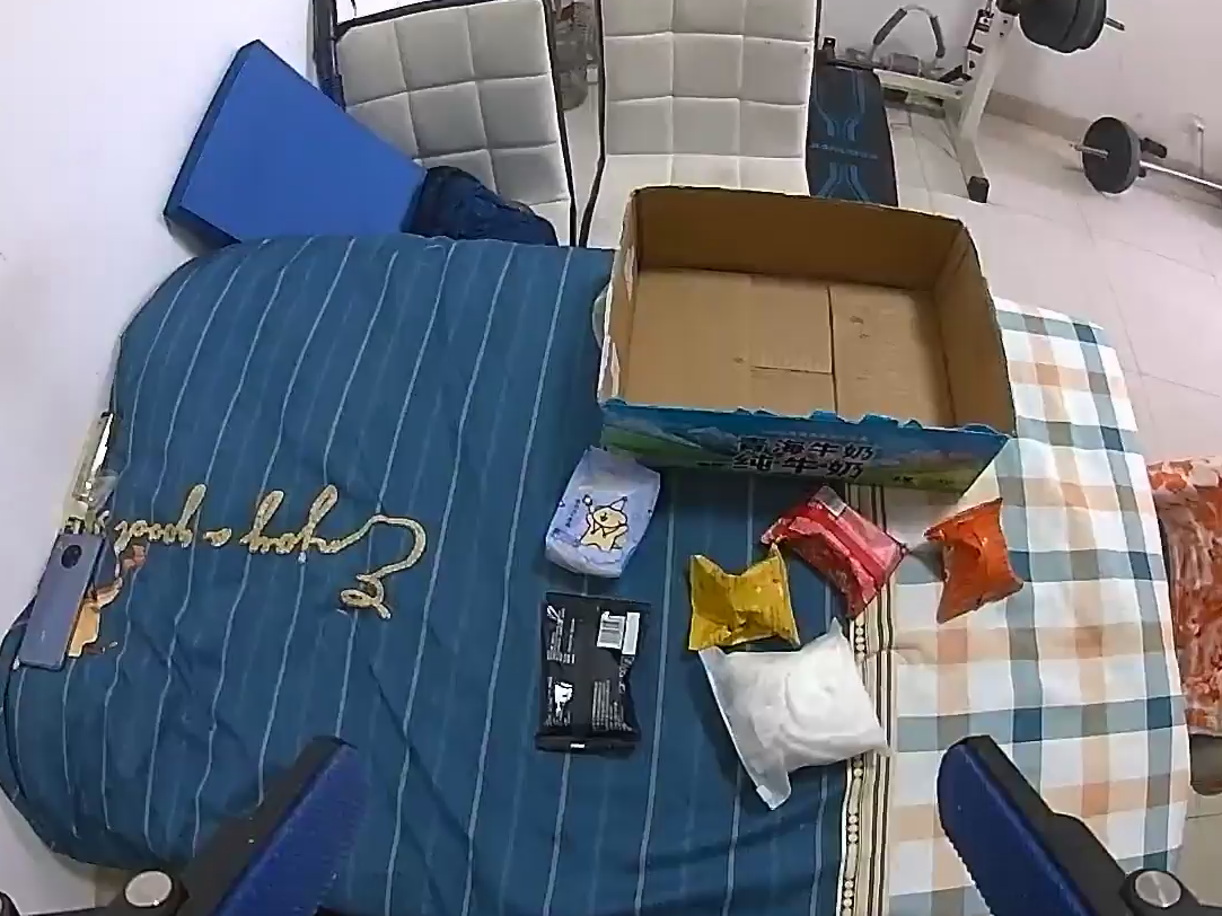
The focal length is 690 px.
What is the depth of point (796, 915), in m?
0.459
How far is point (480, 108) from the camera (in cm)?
98.1
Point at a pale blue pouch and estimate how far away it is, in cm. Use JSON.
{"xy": [603, 518], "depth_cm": 55.6}
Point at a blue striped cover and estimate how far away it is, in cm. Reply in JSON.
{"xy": [287, 470], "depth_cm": 59.4}
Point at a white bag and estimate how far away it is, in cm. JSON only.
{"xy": [794, 707], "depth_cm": 47.2}
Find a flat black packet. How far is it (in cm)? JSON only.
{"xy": [594, 674], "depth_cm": 52.9}
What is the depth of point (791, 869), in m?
0.470
